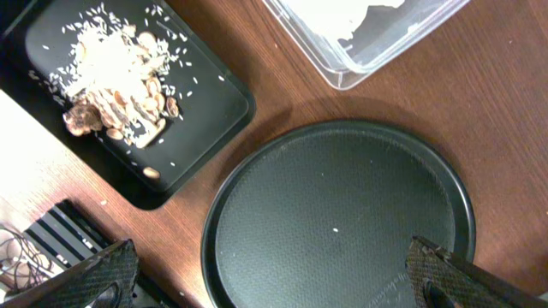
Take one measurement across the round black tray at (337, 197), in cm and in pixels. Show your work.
Actual size ≈ 34.4 cm
Edge pixels: (209, 214), (473, 214)
Size in the image = 473 − 209 = 264 px
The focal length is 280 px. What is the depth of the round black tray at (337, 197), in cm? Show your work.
Depth = focal length × actual size / size in the image = 280 × 34.4 / 264 = 36.5 cm
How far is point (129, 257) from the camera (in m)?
0.09
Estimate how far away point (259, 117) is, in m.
0.34
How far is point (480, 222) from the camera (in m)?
0.39
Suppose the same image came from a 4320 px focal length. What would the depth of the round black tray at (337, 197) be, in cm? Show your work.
Depth = focal length × actual size / size in the image = 4320 × 34.4 / 264 = 562.9 cm
